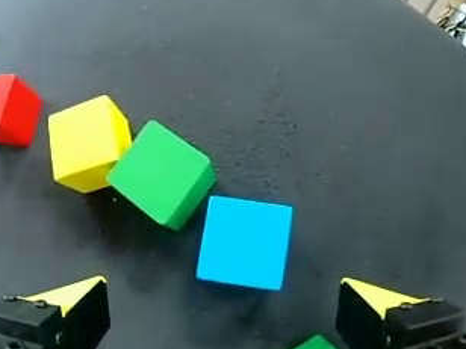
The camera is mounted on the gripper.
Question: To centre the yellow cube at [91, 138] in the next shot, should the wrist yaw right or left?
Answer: left

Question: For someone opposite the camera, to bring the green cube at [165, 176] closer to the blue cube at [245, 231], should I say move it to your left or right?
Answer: left

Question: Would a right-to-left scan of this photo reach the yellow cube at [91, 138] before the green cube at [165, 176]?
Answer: no

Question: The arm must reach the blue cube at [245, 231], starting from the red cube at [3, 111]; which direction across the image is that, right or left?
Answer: right

